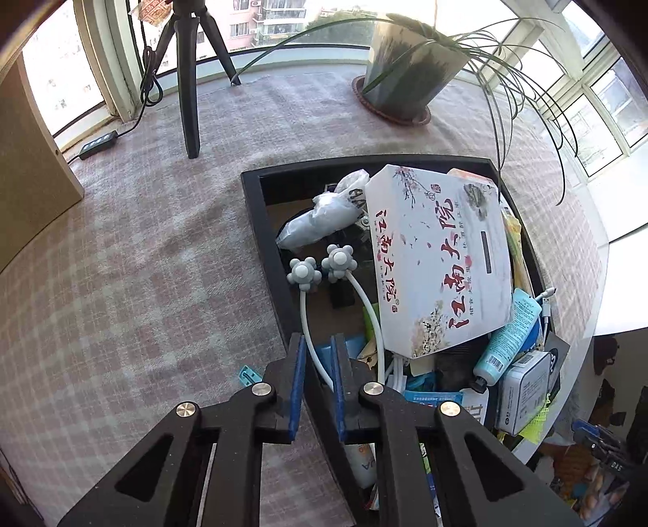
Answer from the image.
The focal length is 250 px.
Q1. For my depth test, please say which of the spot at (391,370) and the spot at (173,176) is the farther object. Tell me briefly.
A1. That would be the spot at (173,176).

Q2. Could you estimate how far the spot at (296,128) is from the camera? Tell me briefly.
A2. It's about 209 mm away.

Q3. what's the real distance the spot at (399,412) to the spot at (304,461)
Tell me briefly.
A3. Roughly 130 mm in a straight line.

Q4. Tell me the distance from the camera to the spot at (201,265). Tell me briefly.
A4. I'd estimate 160 mm.

